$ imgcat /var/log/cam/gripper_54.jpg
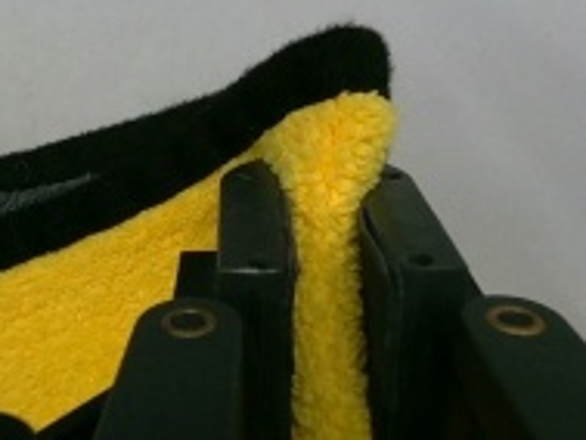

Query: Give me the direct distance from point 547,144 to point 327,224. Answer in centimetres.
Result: 8.8cm
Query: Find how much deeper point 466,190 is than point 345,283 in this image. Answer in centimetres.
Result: 6.4cm
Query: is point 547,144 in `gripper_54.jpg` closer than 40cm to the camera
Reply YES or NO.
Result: YES
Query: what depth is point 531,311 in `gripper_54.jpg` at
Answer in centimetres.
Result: 6.8cm
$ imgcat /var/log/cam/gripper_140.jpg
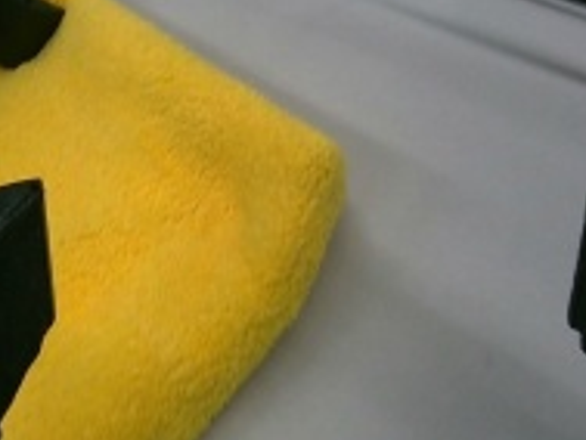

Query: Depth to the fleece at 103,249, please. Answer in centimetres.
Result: 15.0cm
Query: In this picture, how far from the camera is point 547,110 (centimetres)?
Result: 17.0cm
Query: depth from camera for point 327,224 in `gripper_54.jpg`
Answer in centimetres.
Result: 9.1cm
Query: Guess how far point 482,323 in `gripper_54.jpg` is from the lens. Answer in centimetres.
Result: 6.7cm
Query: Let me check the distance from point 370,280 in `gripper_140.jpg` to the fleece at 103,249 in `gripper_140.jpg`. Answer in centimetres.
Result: 6.0cm
